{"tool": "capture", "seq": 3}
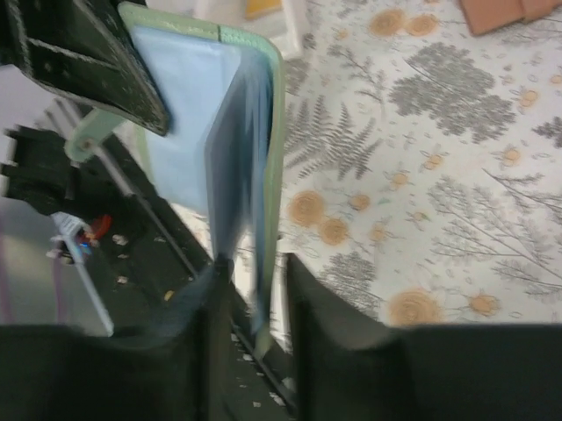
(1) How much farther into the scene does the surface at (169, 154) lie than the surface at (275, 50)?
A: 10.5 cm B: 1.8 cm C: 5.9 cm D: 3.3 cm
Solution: C: 5.9 cm
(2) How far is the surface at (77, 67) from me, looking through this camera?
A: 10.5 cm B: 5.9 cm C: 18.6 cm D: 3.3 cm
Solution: C: 18.6 cm
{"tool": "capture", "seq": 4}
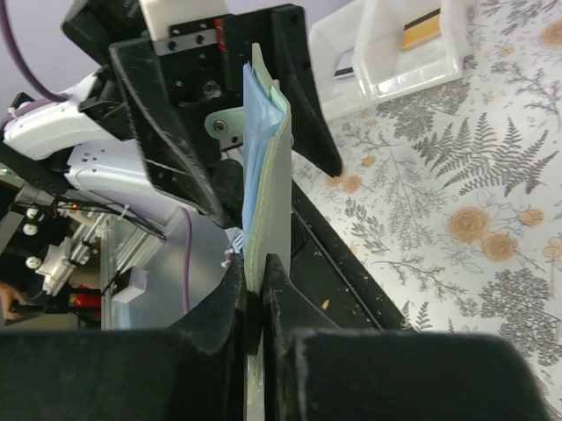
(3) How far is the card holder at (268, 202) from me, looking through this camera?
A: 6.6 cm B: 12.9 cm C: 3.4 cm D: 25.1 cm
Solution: B: 12.9 cm
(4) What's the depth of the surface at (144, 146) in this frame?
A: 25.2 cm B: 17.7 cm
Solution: A: 25.2 cm
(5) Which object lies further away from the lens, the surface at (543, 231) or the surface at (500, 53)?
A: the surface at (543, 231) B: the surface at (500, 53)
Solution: B: the surface at (500, 53)
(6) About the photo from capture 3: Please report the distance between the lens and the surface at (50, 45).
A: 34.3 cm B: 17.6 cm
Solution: B: 17.6 cm
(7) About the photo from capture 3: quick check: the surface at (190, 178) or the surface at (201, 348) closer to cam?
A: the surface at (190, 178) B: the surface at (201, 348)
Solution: B: the surface at (201, 348)
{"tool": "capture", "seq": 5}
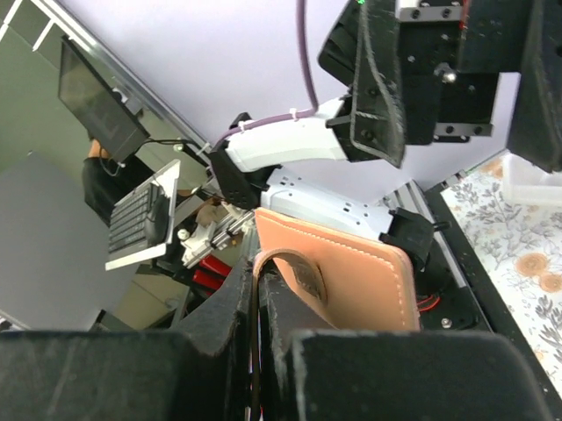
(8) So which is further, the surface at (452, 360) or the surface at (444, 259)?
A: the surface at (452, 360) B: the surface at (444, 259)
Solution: B: the surface at (444, 259)
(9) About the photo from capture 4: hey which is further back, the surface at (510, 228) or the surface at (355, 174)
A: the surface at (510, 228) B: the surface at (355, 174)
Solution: B: the surface at (355, 174)
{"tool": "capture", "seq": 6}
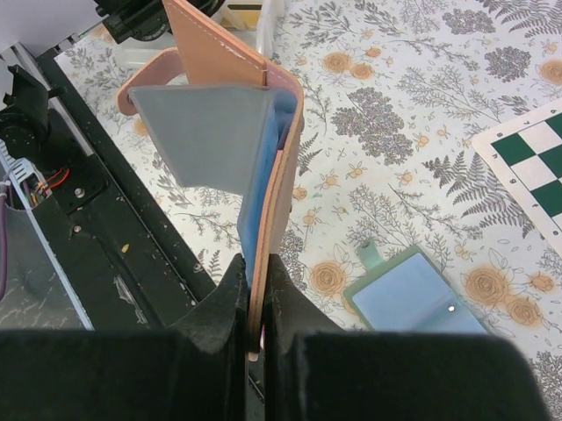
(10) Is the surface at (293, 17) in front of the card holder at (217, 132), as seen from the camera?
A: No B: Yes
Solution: A: No
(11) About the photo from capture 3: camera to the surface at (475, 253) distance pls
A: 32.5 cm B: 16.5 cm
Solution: A: 32.5 cm
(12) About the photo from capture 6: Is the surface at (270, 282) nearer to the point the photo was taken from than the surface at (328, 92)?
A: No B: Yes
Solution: B: Yes
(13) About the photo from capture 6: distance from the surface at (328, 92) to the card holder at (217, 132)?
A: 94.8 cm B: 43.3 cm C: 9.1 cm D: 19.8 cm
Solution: B: 43.3 cm
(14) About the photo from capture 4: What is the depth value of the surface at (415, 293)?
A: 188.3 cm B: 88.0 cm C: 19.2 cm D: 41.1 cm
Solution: D: 41.1 cm
